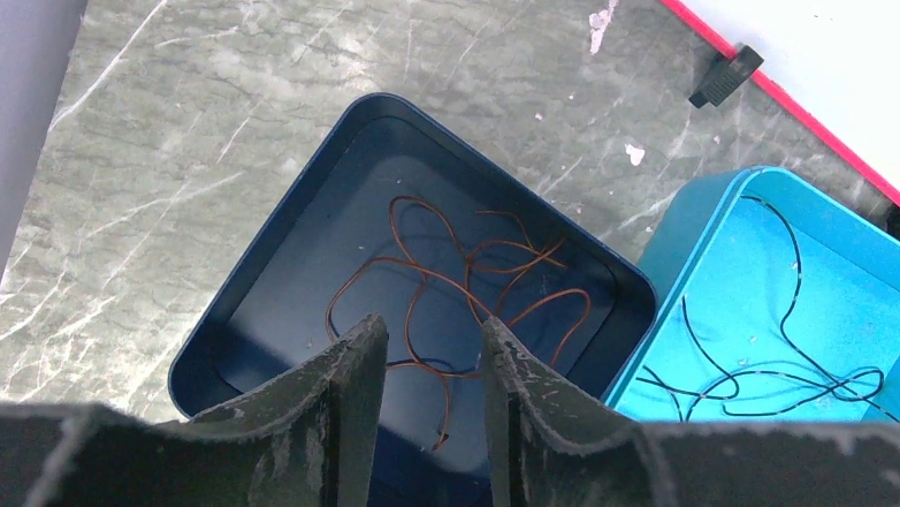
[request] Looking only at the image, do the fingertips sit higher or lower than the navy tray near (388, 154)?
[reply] lower
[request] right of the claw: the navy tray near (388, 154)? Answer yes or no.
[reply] no
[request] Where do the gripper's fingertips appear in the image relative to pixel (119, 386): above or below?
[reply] above
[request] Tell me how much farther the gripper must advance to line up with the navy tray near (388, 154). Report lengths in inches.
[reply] ~5.9 in
